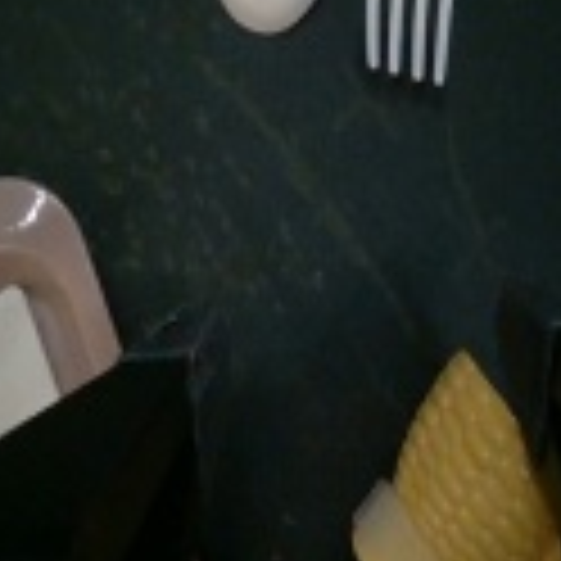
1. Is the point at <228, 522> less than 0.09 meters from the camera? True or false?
false
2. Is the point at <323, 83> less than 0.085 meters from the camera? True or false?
false
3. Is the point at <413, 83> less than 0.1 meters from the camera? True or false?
false
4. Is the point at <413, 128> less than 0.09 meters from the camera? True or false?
false
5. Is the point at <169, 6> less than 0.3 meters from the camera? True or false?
true
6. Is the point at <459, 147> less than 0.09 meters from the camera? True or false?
false
